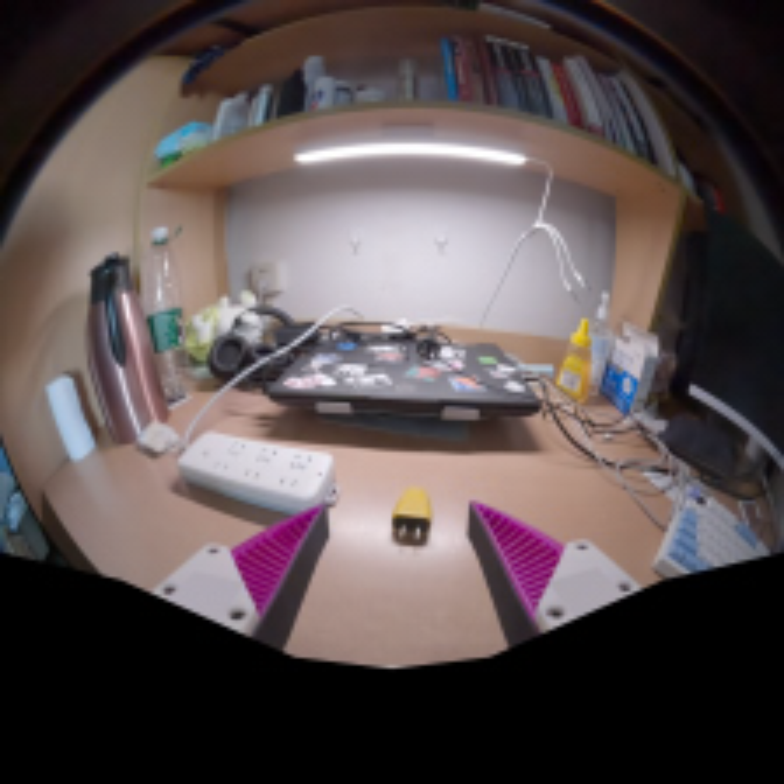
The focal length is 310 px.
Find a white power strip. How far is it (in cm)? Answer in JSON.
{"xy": [274, 477], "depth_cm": 27.1}
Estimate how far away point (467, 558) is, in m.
0.226
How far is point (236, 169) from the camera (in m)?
0.449
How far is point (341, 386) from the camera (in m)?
0.383
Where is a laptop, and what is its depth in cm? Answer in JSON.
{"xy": [369, 372], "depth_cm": 42.7}
